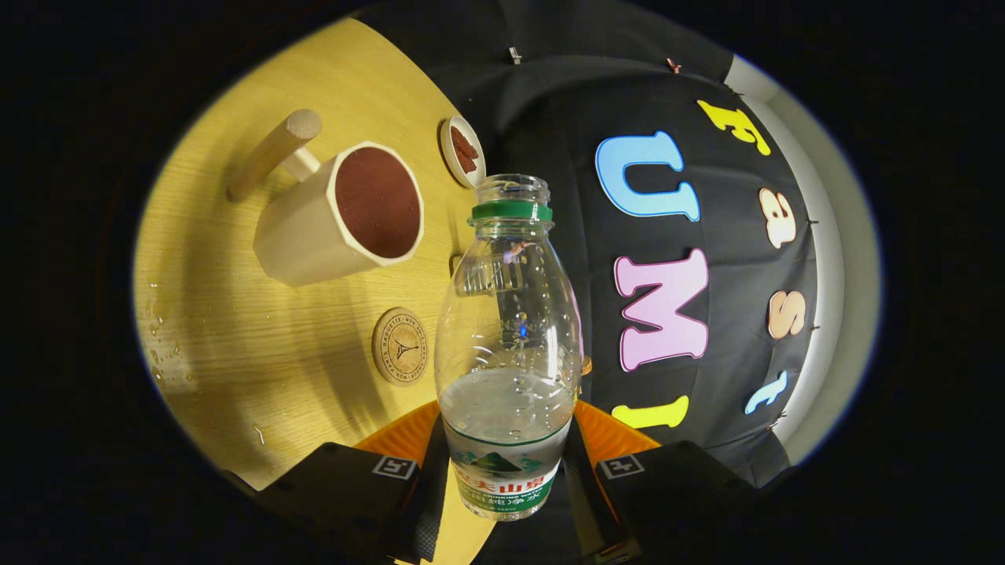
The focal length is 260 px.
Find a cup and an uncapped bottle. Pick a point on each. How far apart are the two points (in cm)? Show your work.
Cup: at (338, 216), depth ≈ 8.5 cm
Uncapped bottle: at (508, 345), depth ≈ 8.8 cm
Offset in the image plane ≈ 9.1 cm
Depth offset = 8.8 - 8.5 = 0.3 cm
Straight-line distance = √(offset in the image plane² + depth offset²) = √(9.1² + 0.3²) = 9.1 cm
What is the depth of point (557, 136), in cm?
61.9
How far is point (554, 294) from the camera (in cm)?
9.3
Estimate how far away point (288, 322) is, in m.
0.140
